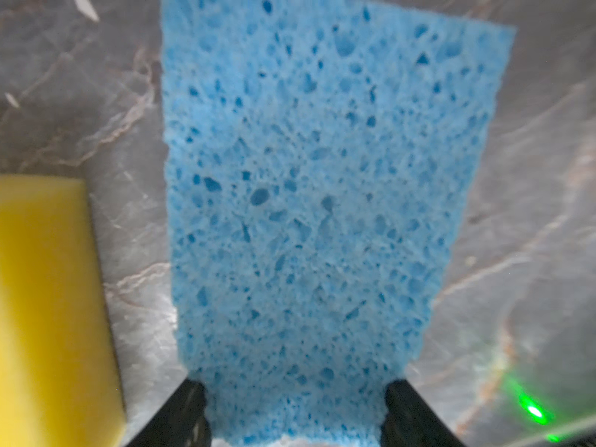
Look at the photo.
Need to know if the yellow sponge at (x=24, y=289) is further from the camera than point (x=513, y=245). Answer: No
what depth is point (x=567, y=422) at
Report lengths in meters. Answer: It's 0.117 meters away.
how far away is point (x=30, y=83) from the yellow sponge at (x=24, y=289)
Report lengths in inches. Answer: ~2.1 inches
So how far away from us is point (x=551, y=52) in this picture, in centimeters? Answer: It's 7.3 centimeters away.
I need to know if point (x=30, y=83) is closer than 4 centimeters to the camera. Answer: No
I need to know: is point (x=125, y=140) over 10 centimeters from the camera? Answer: No
